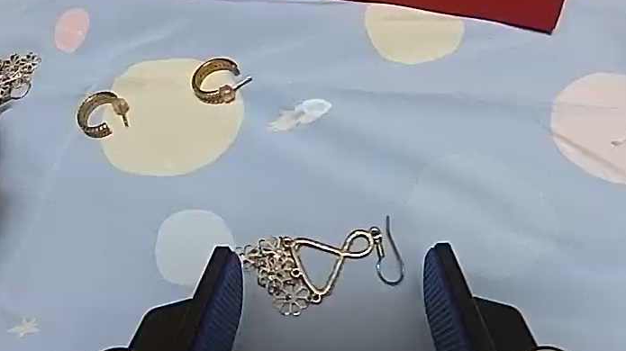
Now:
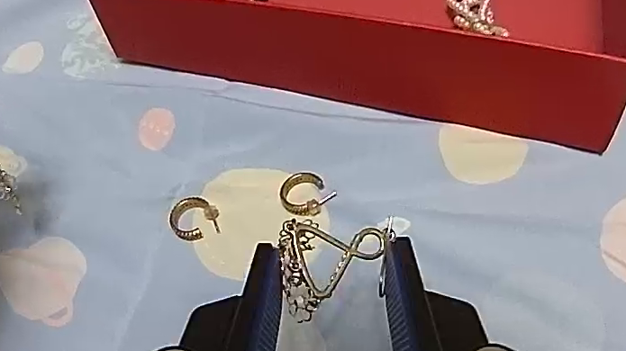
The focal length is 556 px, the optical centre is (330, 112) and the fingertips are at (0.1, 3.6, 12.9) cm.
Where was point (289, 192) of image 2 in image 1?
[202, 81]
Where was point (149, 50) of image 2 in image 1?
out of view
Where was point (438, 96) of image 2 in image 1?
out of view
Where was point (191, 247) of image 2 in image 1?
[99, 145]
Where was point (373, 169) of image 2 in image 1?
[291, 50]
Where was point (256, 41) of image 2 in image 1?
out of view
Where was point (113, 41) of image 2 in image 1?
out of view
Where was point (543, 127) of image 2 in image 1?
[482, 4]
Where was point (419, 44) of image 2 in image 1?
out of view
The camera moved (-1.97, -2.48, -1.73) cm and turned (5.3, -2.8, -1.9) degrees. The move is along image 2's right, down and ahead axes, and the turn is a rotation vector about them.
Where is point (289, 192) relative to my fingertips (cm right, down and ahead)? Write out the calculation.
Same point in image 1: (202, 81)
Lens distortion: small
Without the rotation = (202, 81) rotated by (-5.3, 2.8, 1.9) degrees = (231, 129)
Shift in y = 129 − 192 = -63 px
Pixels from centre = 129 − 112 = 17 px
Depth = (focal length × move down − pixels from centre × move ahead) ÷ shift = (556 × (-2.48) − 17 × (-1.73)) ÷ (-63) = (-1378.88 − (-29.41)) ÷ (-63) = -1349.47 ÷ (-63) = 21.4 cm
Right of the camera = (x − centre x) × depth ÷ focal length = (289 − 330) × 21.4 ÷ 556 = -1.6 cm
Down from the camera = (y − centre y) × depth ÷ focal length = (192 − 112) × 21.4 ÷ 556 = 3.1 cm
From the fingertips = (right, down, depth) − fingertips = (-1.6, 3.1, 21.4) − (0.1, 3.6, 12.9) = (-1.7, -0.5, 8.5) cm
Between the fingers? no
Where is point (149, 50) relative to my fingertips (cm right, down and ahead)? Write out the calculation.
Same point in image 1: out of view, so can't triangulate
Depth by eye ≈ 25.4 cm
Right of the camera ≈ -8.6 cm
Down from the camera ≈ -3.0 cm
From the fingertips = (right, down, depth) − fingertips = (-8.6, -3.0, 25.4) − (0.1, 3.6, 12.9) = (-8.7, -6.6, 12.5) cm
Between the fingers? no
